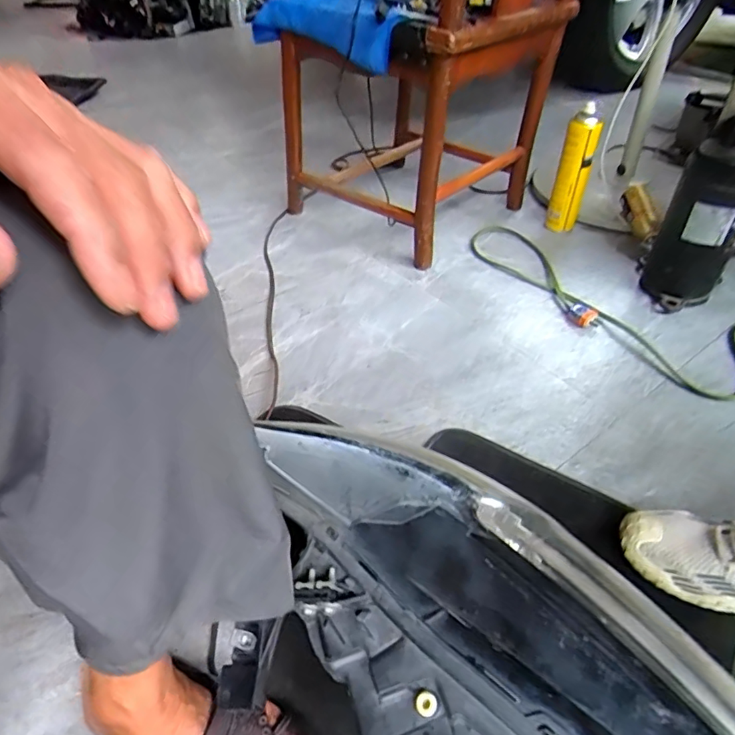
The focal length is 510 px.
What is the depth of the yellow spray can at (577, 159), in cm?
109.2
